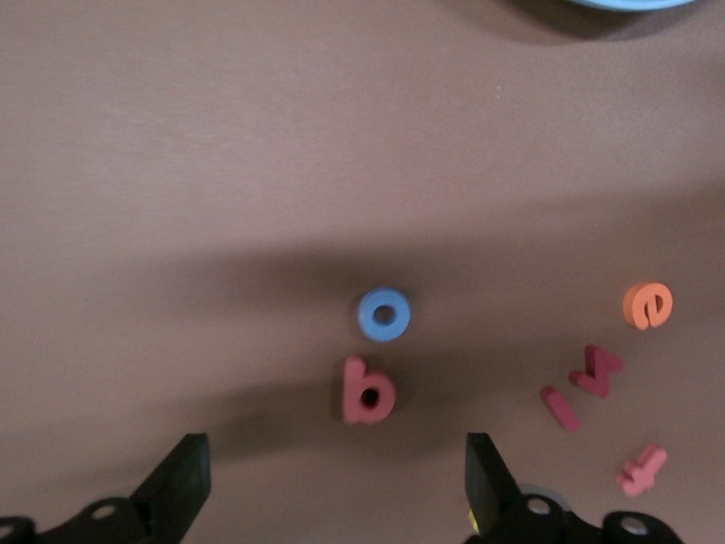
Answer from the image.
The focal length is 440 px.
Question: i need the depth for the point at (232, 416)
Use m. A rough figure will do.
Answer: 0.21 m

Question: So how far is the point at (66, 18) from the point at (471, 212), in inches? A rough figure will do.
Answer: 7 in

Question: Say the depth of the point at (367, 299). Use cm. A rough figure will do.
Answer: 21 cm

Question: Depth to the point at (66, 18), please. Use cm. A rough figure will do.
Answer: 17 cm

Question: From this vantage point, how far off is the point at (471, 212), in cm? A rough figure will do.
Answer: 22 cm

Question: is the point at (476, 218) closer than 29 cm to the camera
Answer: Yes

